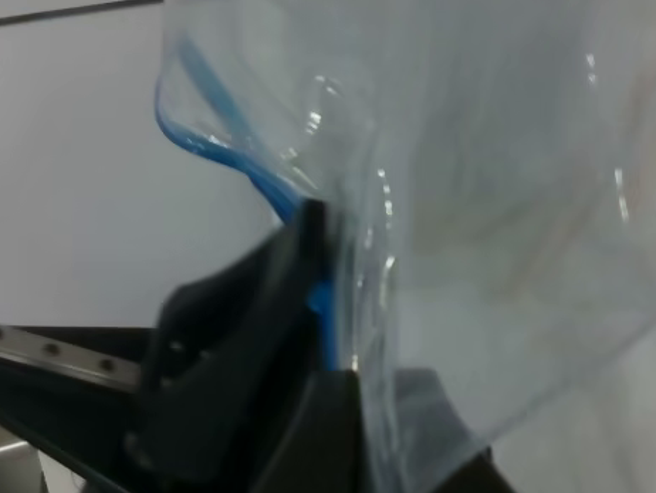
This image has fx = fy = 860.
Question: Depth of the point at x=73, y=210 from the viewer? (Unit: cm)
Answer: 48.9 centimeters.

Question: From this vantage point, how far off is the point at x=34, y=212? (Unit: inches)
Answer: It's 19.2 inches away.

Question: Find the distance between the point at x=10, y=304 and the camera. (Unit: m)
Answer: Estimated at 0.503 meters.

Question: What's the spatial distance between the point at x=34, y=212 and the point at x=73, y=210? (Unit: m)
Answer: Best guess: 0.020 meters.

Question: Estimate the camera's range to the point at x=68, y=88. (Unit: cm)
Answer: Around 46.7 centimeters.

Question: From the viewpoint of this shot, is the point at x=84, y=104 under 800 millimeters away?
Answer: Yes

